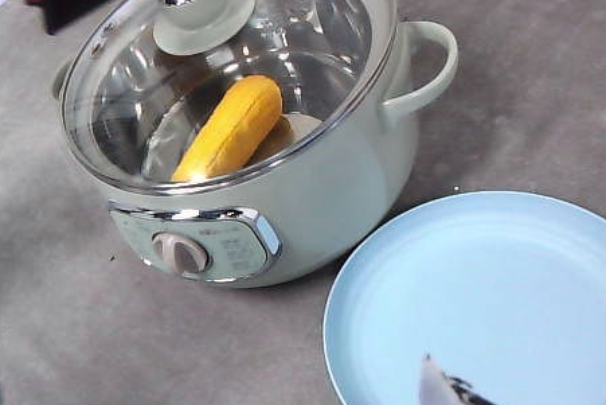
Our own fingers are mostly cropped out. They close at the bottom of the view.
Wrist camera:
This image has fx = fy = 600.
gripper to the corn: go left or go right? Tell me briefly. Answer: Pretty sure it's right.
gripper to the plate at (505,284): go left or go right? Tell me briefly. Answer: Pretty sure it's right.
gripper to the lid at (305,19): go left or go right? Tell me briefly. Answer: Pretty sure it's right.
How far is the plate beyond where the jaws currently end, along the gripper axis? (Unit: mm) Tell me briefly. Answer: 254 mm in the pointing direction.
